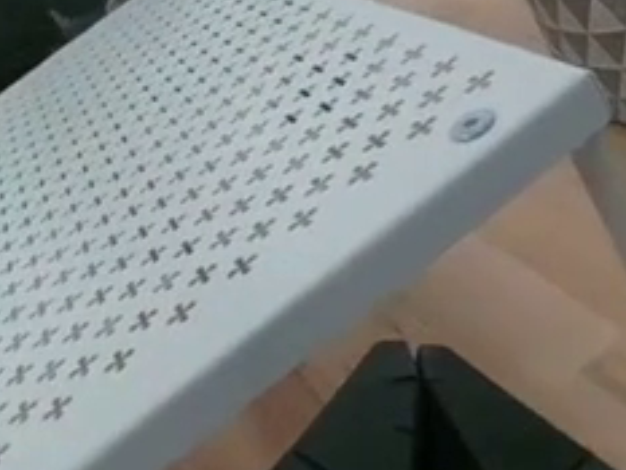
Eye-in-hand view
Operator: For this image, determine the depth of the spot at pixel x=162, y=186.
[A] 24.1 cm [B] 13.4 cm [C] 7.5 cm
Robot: [A] 24.1 cm
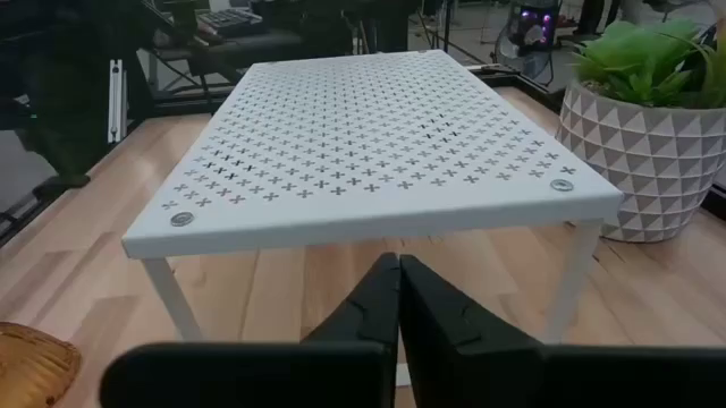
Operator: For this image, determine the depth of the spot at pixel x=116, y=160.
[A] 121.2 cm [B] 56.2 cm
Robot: [B] 56.2 cm
